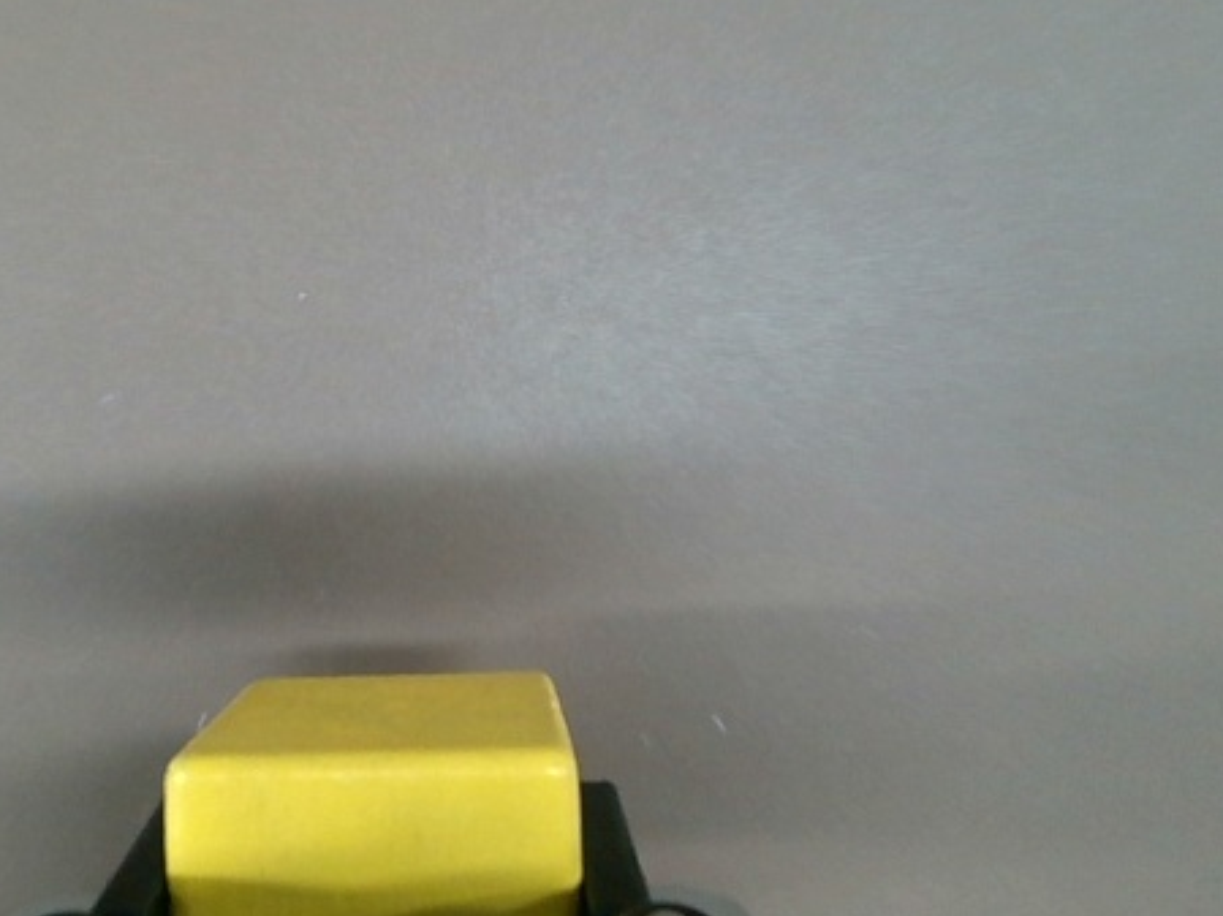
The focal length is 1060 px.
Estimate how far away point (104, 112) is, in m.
0.226
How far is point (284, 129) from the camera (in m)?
0.225
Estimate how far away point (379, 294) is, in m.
0.225
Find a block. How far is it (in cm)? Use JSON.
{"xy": [373, 830], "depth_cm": 12.4}
